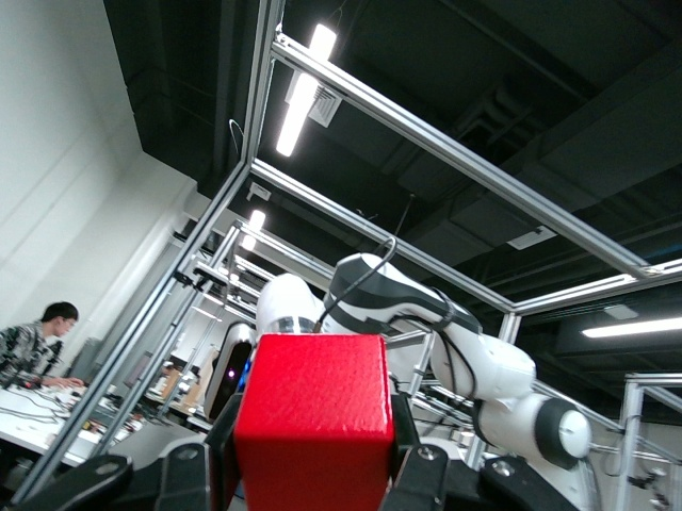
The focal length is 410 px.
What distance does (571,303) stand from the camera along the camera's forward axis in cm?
135.2

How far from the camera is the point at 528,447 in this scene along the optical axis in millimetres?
608

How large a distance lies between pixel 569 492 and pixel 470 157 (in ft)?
2.327

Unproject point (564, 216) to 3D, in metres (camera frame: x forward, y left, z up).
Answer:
(1.027, -0.550, 0.108)

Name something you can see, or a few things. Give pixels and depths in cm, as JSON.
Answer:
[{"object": "red block", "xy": [315, 417], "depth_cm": 12.5}]

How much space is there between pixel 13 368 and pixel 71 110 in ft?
7.930

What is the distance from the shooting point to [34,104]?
3119 millimetres

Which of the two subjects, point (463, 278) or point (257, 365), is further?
point (463, 278)

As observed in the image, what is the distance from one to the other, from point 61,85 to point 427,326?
3.938 m

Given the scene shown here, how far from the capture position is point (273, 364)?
0.144 meters

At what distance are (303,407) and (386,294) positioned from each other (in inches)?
17.05

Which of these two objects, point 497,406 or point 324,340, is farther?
point 497,406

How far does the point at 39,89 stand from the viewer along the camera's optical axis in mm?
3118

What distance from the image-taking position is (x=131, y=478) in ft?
0.353

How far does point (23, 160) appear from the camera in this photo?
3.248 meters

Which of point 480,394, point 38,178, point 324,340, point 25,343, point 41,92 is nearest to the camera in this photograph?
point 324,340

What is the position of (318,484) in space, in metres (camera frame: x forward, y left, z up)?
(0.129, 0.008, -0.071)

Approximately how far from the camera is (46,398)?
2.346m
